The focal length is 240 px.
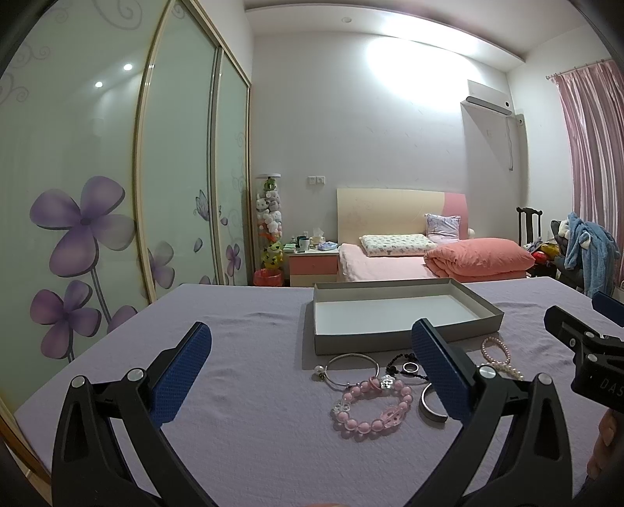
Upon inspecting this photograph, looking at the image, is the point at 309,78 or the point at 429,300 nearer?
the point at 429,300

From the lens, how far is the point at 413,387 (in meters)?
0.23

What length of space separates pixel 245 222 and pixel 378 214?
129.6 centimetres

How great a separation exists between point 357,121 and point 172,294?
2.35m

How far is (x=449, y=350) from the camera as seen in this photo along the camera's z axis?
0.07 meters

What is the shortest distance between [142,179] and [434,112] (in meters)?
2.76

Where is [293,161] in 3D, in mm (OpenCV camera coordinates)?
(-178, -919, 2292)

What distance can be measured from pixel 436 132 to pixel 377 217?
1227mm

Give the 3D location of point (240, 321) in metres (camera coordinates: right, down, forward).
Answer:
(-0.128, 0.124, 0.410)

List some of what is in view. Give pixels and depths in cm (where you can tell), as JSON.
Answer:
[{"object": "pink bead bracelet", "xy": [371, 406]}, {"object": "shallow grey tray", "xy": [394, 340], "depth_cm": 30.5}, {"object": "thin silver bangle", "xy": [351, 369]}, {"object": "sliding wardrobe", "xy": [117, 176], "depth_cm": 61.4}]

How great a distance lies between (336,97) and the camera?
2126mm

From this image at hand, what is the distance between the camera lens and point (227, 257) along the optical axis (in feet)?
5.89

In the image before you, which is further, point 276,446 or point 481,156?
point 481,156

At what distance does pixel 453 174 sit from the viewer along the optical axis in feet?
7.35

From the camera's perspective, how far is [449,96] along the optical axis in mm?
2030

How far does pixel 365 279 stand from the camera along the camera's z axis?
1489 mm

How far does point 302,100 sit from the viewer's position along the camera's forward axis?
214.4cm

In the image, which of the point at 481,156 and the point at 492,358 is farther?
the point at 481,156
